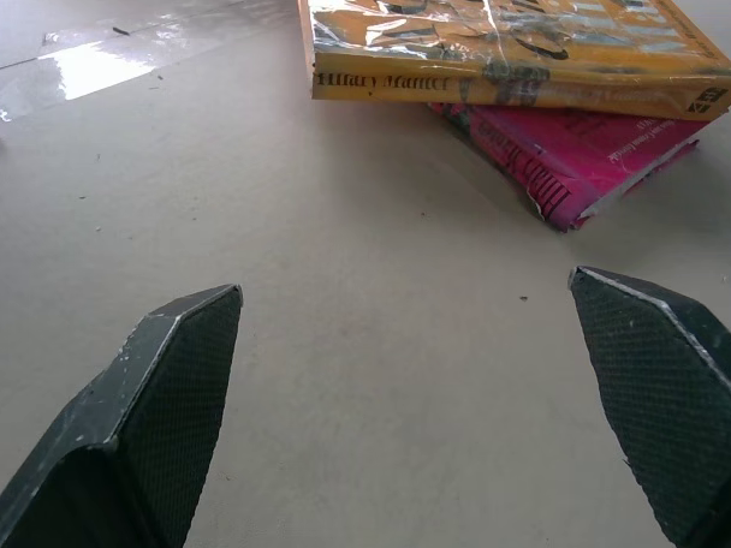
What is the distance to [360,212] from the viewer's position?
20.4 cm

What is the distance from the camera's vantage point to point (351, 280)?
0.182m

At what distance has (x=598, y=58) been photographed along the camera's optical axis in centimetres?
23.0

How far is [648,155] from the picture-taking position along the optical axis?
0.737 feet

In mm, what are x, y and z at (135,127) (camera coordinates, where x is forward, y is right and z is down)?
(221, -109, -69)

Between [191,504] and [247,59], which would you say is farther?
[247,59]

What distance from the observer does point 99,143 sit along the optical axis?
0.212 meters

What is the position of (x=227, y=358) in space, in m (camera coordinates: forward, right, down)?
(0.092, -0.027, 0.017)

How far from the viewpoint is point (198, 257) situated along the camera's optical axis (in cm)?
18.0

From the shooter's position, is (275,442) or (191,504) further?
(275,442)

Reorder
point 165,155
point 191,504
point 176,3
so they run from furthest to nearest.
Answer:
point 176,3
point 165,155
point 191,504

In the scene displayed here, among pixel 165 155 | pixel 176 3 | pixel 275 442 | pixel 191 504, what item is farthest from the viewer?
pixel 176 3

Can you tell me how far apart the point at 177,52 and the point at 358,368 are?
0.214m

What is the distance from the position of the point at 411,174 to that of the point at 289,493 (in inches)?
5.82

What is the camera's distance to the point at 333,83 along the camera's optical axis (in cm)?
20.7

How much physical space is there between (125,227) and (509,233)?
0.159m

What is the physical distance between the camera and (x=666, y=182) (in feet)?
0.825

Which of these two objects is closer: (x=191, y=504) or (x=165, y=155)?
(x=191, y=504)

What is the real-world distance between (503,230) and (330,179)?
0.263ft

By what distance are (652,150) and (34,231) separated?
0.897 ft

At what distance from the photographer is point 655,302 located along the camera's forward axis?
7.5 cm

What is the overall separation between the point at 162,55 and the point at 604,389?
10.74 inches

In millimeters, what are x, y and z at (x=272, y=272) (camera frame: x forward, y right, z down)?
(180, -35, -1)
